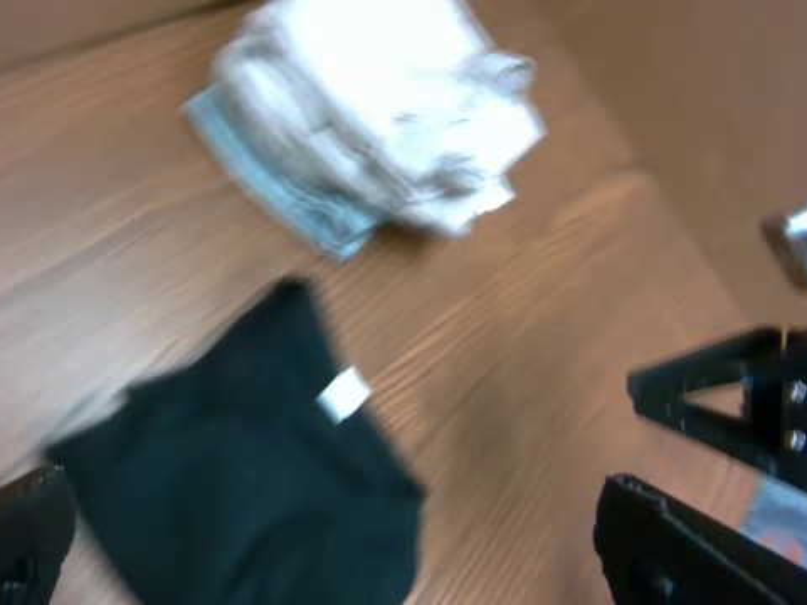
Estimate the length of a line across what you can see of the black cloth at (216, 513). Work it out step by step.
True size ~ 20.0 cm
Edges: (117, 571), (372, 423)
Apparent size = sqrt((372 - 117)**2 + (571 - 423)**2) = 295 px
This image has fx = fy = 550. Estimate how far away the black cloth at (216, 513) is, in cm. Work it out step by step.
Depth = focal length * true size / apparent size = 550 * 20.0 / 295 = 37.3 cm
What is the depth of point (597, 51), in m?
0.746
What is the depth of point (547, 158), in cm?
68.7
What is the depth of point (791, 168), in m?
0.665
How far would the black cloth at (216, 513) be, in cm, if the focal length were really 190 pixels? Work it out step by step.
Depth = focal length * true size / apparent size = 190 * 20.0 / 295 = 12.9 cm
